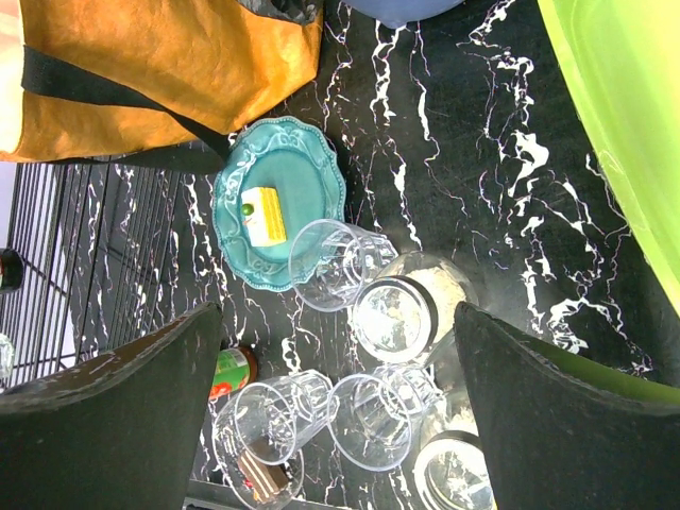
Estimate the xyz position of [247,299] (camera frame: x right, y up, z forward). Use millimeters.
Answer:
(-129, -52, 552)

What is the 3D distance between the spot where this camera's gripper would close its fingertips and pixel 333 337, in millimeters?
340

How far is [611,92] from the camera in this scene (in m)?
0.328

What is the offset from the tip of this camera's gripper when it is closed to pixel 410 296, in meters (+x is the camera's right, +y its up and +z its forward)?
(0.052, -0.009, 0.168)

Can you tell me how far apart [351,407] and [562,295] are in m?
0.222

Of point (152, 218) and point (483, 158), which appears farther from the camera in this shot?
point (152, 218)

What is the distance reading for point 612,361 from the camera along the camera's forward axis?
33.7cm

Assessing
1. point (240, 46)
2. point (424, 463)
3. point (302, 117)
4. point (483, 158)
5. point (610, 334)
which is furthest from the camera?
point (302, 117)

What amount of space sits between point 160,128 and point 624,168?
1.485ft

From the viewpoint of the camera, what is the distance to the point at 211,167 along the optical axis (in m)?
0.535

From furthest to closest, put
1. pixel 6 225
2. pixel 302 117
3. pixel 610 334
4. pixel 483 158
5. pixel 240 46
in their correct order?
pixel 6 225 > pixel 302 117 > pixel 240 46 > pixel 483 158 > pixel 610 334

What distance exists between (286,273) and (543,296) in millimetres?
276

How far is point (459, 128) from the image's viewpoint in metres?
0.397

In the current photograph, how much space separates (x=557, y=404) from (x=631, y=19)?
370 mm

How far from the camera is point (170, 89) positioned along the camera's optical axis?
0.426 metres

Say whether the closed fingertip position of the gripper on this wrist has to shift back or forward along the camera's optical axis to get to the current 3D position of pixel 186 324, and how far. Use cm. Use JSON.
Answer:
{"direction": "back", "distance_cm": 3.2}

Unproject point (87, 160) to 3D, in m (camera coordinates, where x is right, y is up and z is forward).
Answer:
(-0.287, 0.110, 0.461)

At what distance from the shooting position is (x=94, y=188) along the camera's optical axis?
74.3 cm

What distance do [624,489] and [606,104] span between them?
344mm

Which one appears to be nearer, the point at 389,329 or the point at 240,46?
the point at 389,329

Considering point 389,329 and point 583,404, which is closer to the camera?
point 583,404

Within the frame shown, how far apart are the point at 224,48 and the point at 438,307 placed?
1.114 feet

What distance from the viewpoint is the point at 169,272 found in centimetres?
63.6

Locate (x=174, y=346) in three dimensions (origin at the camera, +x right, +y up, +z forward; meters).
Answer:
(-0.043, -0.022, 0.106)

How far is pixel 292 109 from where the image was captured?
1.648ft

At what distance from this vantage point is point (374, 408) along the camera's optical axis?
0.409 meters

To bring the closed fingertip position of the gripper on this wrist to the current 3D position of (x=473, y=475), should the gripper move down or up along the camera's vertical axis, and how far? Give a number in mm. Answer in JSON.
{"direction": "down", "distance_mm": 137}
